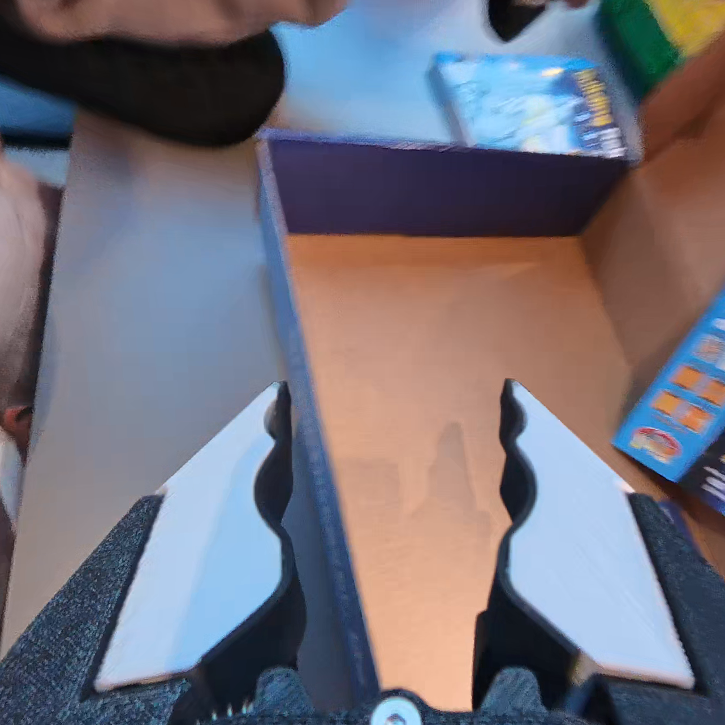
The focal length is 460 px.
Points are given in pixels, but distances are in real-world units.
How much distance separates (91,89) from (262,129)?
0.094m

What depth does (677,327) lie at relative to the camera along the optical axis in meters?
0.266

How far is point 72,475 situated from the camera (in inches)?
8.39

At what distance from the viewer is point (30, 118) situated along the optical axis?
0.389 metres

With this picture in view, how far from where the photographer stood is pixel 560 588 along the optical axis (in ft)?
0.211

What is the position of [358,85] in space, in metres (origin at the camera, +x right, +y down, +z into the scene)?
(0.001, -0.196, 0.371)

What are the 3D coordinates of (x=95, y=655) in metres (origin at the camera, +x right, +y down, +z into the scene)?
(-0.036, 0.041, 0.060)

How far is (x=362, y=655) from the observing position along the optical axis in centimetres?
15.2

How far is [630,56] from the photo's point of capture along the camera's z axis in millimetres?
433

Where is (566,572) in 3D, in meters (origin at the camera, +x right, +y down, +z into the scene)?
(0.033, 0.035, 0.067)

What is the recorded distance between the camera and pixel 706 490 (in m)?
0.219

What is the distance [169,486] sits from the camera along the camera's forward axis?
93 millimetres

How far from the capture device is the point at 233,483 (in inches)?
3.63

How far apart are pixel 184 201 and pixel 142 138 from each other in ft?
0.168
